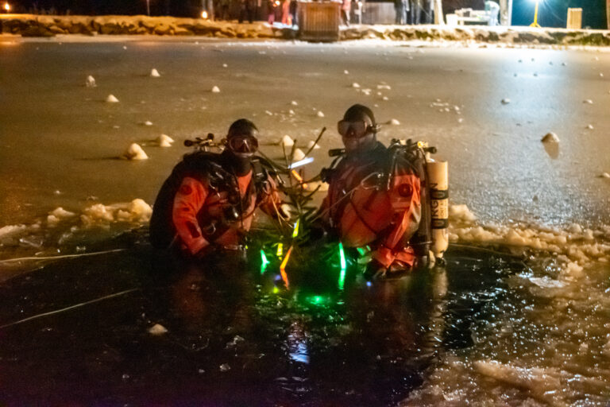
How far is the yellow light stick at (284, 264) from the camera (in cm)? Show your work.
Edges: (291, 246), (287, 289)
Physical span ≈ 23.9 cm
Span in the image = √((291 - 287)² + (289 - 246)²) = 43 px
Focal length ≈ 740 px
Distance from the camera = focal length × physical span / span in the image = 740 × 23.9 / 43 = 411.3 cm
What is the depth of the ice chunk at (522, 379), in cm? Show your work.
Edges: (474, 367), (560, 385)
Physical span ≈ 35.8 cm
Span in the image = √((560 - 474)² + (385 - 367)²) = 88 px
Distance from the camera = focal length × physical span / span in the image = 740 × 35.8 / 88 = 301.0 cm
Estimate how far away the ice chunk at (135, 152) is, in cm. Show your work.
Edges: (124, 154), (147, 154)
Physical span ≈ 21.6 cm
Span in the image = 147 - 124 = 23 px
Distance from the camera = focal length × physical span / span in the image = 740 × 21.6 / 23 = 695.0 cm
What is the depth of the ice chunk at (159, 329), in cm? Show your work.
Edges: (148, 332), (167, 329)
Physical span ≈ 8.9 cm
Span in the image = √((167 - 148)² + (332 - 329)²) = 19 px
Distance from the camera = focal length × physical span / span in the image = 740 × 8.9 / 19 = 346.6 cm
